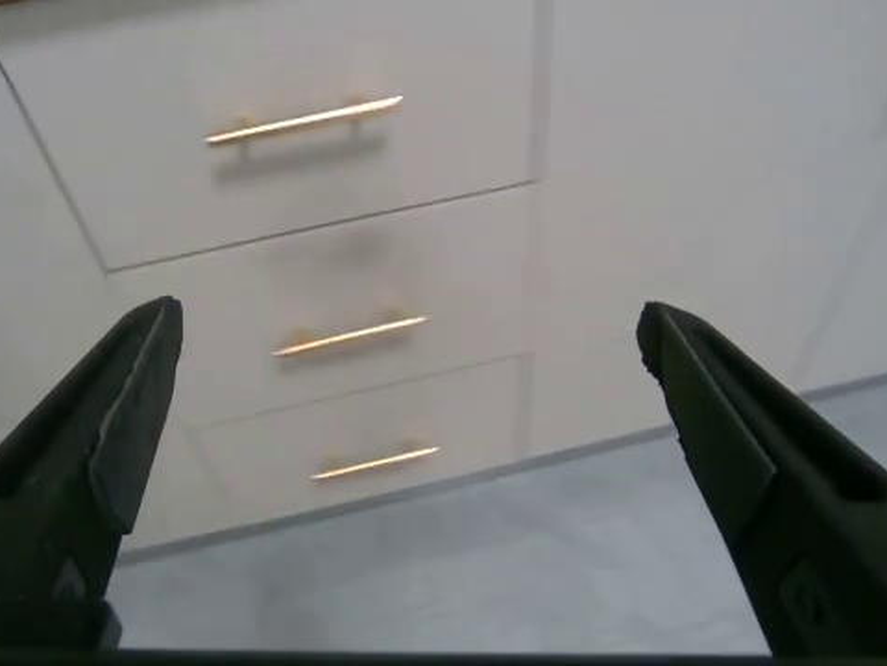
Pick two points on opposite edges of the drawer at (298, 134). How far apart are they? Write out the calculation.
Real span ≈ 40.3 cm
Edge pixels: (41, 134), (527, 134)
Span in the image = 527 − 41 = 486 px
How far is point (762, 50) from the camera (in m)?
0.548
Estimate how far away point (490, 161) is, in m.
0.559
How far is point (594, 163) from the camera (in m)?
0.586
